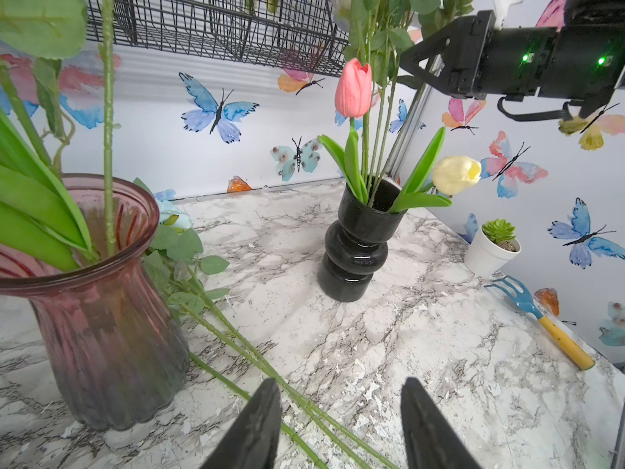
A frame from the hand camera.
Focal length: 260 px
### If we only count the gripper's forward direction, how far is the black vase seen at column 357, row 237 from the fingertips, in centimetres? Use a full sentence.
The forward distance from the fingertips along the tool axis to the black vase seen at column 357, row 237 is 27.1 cm.

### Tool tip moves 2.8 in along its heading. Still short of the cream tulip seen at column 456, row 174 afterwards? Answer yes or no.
yes

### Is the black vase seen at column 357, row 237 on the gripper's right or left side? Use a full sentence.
The black vase seen at column 357, row 237 lies to the gripper's right.

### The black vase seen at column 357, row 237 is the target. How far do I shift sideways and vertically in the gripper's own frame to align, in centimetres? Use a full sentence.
The sideways and vertical offset from the gripper's axis to the black vase seen at column 357, row 237 is 3.0 cm right and 7.8 cm down.

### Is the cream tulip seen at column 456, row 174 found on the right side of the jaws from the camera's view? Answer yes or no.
yes

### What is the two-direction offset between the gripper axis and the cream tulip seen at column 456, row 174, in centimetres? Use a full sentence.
Aligning the claw with the cream tulip seen at column 456, row 174 in the gripper frame takes 10.4 cm right and 3.1 cm up.

